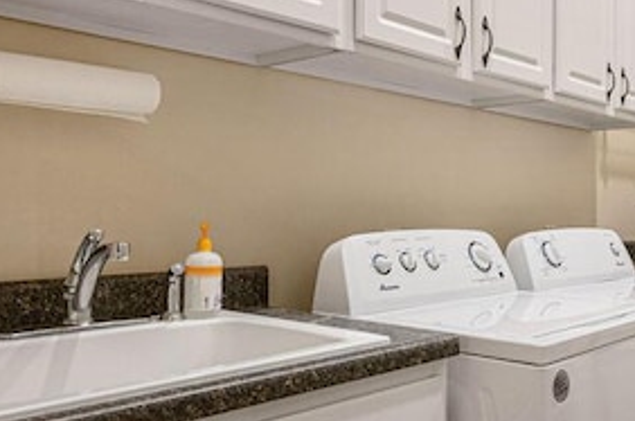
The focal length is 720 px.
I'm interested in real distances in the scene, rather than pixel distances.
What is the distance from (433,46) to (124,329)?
945 millimetres

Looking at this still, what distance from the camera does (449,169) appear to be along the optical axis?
7.44 feet

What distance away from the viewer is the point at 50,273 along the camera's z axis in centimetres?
151

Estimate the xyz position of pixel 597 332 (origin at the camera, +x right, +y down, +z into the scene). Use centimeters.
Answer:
(55, 24, 133)

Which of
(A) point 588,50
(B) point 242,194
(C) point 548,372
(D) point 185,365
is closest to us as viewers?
(C) point 548,372

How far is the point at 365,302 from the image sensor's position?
1652 millimetres

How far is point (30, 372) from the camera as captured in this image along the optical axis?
4.36ft

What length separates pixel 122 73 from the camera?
1517 millimetres

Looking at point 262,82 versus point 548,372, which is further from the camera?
point 262,82

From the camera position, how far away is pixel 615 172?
303 cm

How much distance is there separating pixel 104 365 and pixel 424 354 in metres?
0.59

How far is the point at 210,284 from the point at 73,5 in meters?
0.58

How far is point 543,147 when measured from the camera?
103 inches

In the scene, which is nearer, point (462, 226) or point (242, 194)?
point (242, 194)

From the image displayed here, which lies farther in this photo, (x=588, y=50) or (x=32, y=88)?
(x=588, y=50)

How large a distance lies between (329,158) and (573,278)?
0.89m

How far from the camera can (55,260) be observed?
1.52 m

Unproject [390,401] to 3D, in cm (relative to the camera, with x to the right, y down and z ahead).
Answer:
(13, 33, 120)

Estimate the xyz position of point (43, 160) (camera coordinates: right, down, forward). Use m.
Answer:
(-0.50, -0.09, 1.52)

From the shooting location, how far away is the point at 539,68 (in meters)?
2.04

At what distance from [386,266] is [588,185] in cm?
150

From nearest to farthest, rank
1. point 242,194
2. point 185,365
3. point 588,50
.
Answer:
point 185,365 < point 242,194 < point 588,50

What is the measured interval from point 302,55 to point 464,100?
0.75 m
